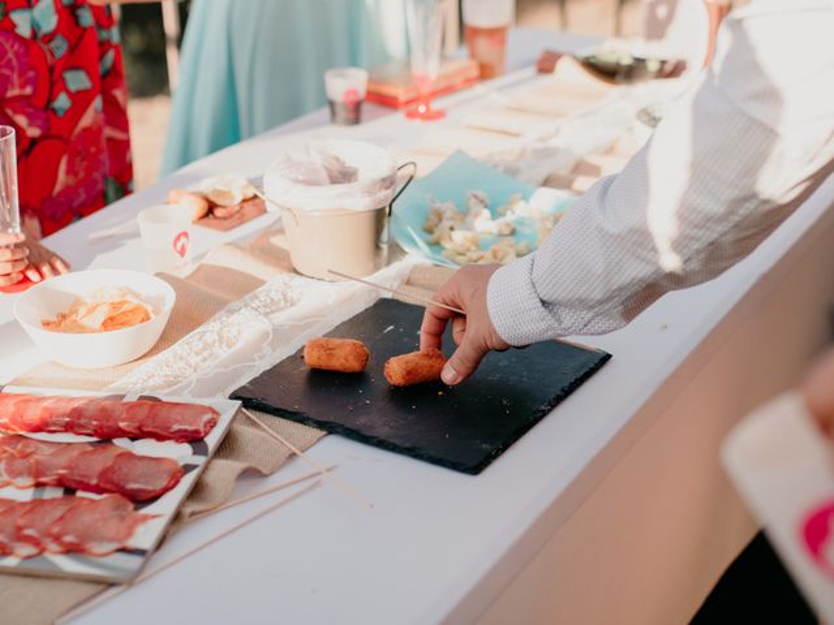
whats closer to the camera the white ceramic bowl at 97,341 or the bowl of snacks at 474,215 -> The white ceramic bowl
Does the spot at pixel 351,414 lie beyond 400 cm of the camera? -> Nope
If I'm looking through this camera, how far away is the wooden skewer at 184,556? Round it. -> 133 cm
How far away does the spot at pixel 213,132 sit from the point where this was shot? Round it. -> 263 cm
Do you think the spot at pixel 304,222 or the spot at pixel 90,451 is closer to the camera? -> The spot at pixel 90,451
I want to know how far the white ceramic bowl at 97,341 is from the wooden skewer at 184,556. Round it. -> 32 cm
